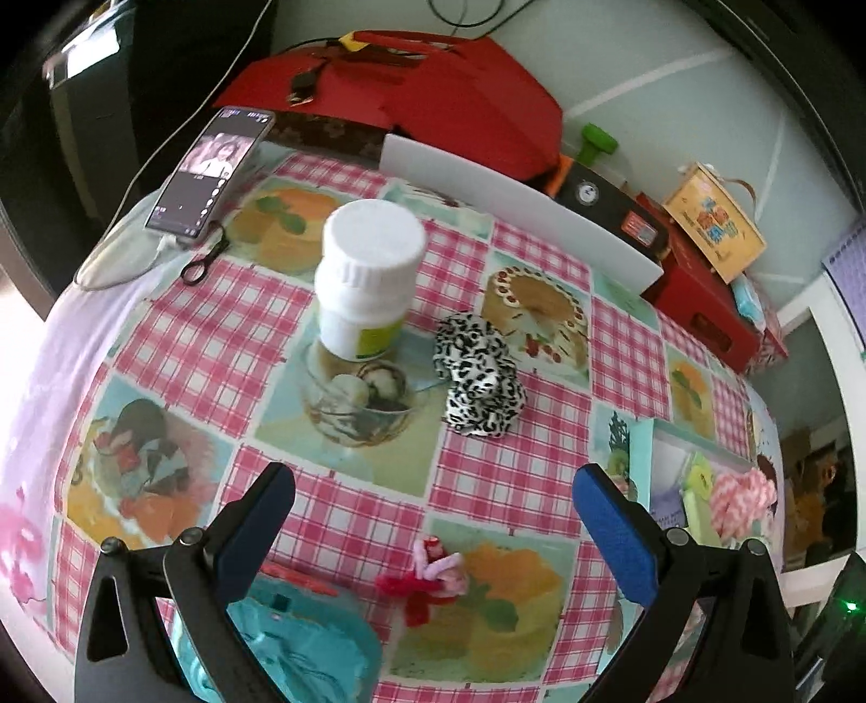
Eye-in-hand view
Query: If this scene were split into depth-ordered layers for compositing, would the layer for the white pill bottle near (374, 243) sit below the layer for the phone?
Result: No
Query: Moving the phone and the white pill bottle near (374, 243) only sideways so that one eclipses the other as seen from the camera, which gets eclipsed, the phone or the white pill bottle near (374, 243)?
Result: The phone
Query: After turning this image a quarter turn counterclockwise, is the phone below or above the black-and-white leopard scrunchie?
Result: Below
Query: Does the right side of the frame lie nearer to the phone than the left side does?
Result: No
